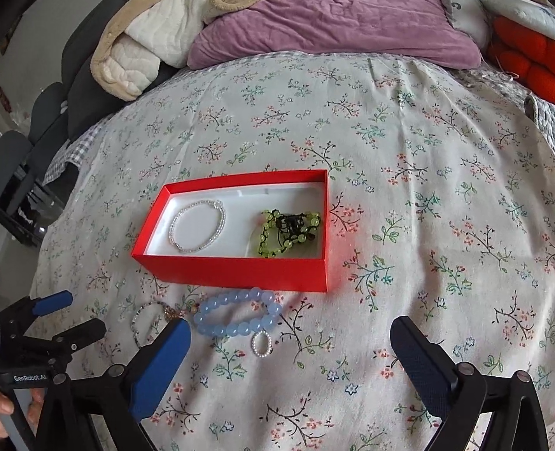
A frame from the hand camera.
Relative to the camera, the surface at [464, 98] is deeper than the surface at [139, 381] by 23.2 cm.
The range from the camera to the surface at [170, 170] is 35.2 cm.
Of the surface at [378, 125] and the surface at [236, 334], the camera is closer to the surface at [236, 334].
